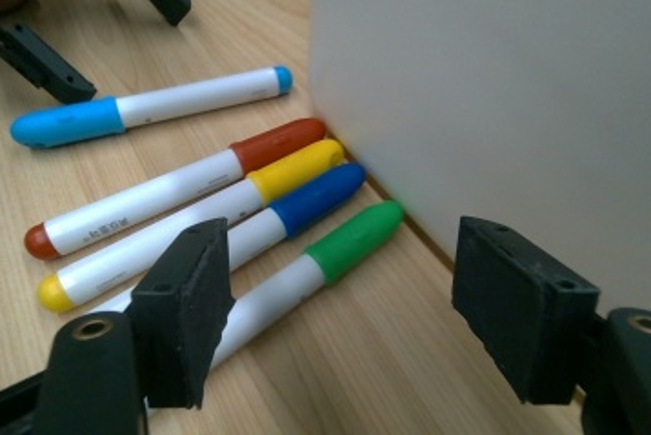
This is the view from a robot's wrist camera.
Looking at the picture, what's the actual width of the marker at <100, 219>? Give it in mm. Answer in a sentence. Side to side, the width of the marker at <100, 219> is about 14 millimeters.
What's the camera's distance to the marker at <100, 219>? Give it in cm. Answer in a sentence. The range from the camera to the marker at <100, 219> is 15.7 centimeters.
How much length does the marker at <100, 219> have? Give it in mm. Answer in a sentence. The physical length of the marker at <100, 219> comes to roughly 133 millimeters.
